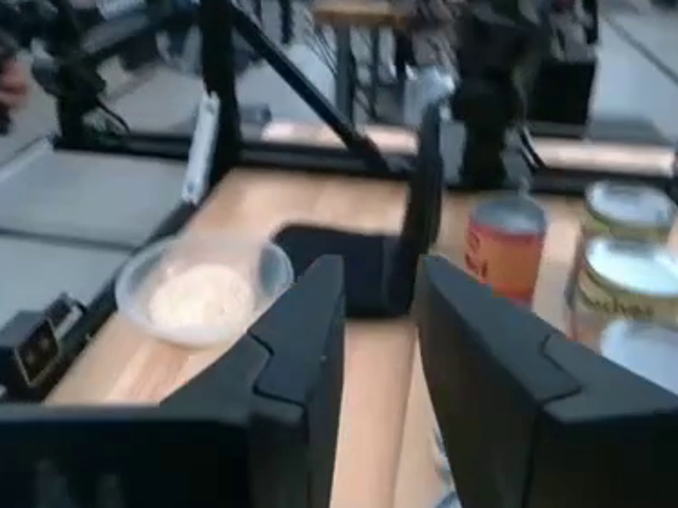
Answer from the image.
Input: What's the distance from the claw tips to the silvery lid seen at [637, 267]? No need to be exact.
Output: Approximately 340 millimeters
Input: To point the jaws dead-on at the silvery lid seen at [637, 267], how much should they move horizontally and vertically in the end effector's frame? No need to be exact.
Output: Right by 193 millimeters and down by 130 millimeters
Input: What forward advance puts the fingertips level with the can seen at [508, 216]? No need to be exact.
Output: Approximately 348 millimeters
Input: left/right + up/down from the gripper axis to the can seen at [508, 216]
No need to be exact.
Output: Right by 135 millimeters and down by 136 millimeters
